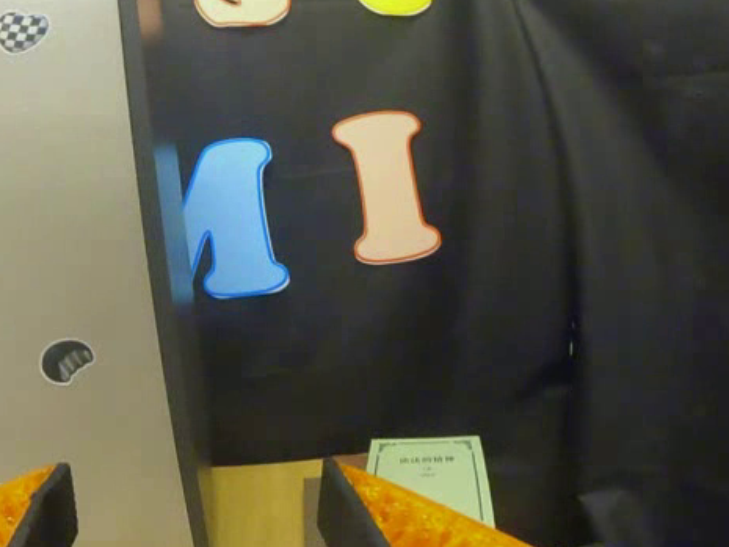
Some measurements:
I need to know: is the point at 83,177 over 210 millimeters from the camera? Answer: yep
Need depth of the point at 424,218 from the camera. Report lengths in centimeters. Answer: 102.5 centimeters
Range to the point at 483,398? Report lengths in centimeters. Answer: 109.2 centimeters
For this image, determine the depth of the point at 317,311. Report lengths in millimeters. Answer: 995 millimeters
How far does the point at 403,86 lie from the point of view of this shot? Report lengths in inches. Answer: 39.0 inches
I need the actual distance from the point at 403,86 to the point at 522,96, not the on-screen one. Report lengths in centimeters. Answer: 26.6 centimeters
